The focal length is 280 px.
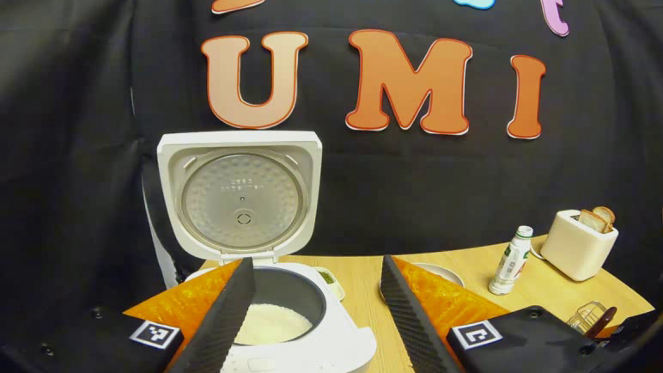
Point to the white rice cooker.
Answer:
(289, 353)

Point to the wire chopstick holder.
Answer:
(586, 314)

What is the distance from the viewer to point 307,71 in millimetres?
683

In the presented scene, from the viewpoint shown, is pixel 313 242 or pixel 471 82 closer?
pixel 471 82

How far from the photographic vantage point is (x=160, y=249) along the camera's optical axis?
37.86 inches

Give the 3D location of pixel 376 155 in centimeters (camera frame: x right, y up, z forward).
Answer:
(12.5, 9.6, 74.7)

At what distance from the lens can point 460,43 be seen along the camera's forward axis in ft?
2.024

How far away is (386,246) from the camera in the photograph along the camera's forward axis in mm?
846

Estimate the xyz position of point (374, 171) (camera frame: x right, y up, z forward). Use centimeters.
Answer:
(12.2, 4.6, 76.4)

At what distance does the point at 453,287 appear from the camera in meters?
0.108

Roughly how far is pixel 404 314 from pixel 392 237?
2.460 ft

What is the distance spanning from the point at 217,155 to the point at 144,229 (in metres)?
0.779

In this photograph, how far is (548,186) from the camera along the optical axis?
0.752 metres

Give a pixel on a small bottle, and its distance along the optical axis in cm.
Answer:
(508,259), 50.5 cm

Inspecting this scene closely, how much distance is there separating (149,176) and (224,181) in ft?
2.189

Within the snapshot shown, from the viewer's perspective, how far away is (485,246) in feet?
2.623

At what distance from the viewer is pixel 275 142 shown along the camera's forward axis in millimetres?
367

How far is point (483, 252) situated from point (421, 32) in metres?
0.771

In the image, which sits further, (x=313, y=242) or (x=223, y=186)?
(x=313, y=242)

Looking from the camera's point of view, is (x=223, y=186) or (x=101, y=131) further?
(x=101, y=131)
